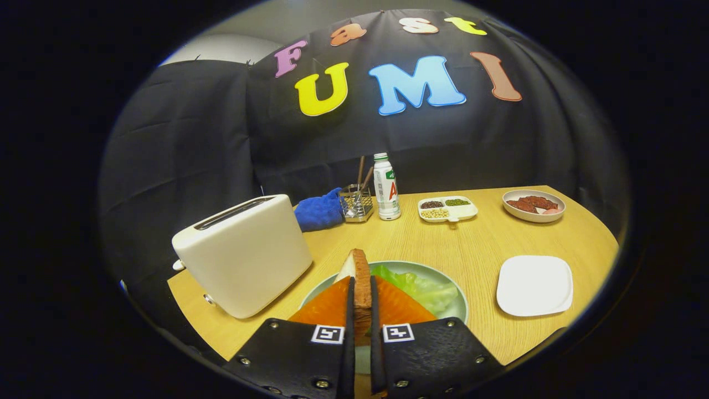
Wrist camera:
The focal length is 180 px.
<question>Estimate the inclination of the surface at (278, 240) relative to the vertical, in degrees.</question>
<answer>2 deg</answer>
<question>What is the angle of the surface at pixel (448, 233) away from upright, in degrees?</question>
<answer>90 deg</answer>
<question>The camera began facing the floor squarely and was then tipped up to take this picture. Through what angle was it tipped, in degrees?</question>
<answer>75 deg</answer>
